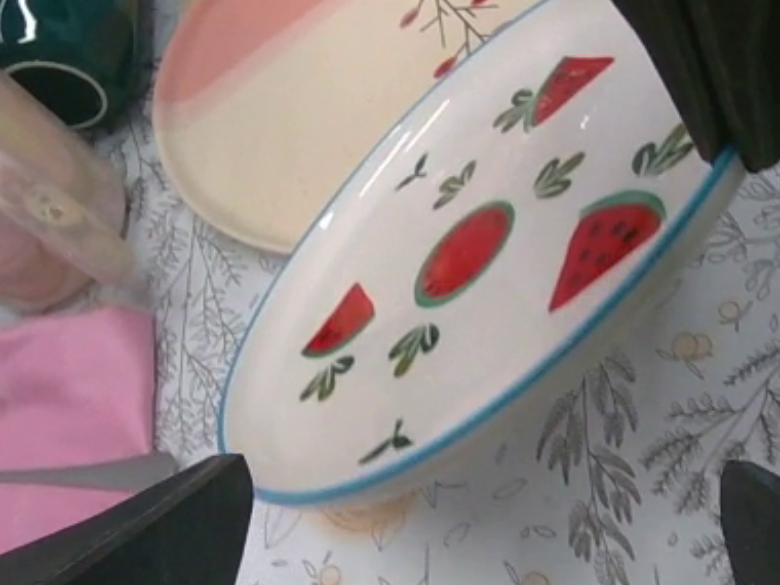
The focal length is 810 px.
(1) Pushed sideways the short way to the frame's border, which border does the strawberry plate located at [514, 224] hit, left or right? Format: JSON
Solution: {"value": "right"}
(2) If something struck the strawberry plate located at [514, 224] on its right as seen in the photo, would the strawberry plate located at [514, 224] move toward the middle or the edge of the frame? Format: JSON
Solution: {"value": "the middle"}
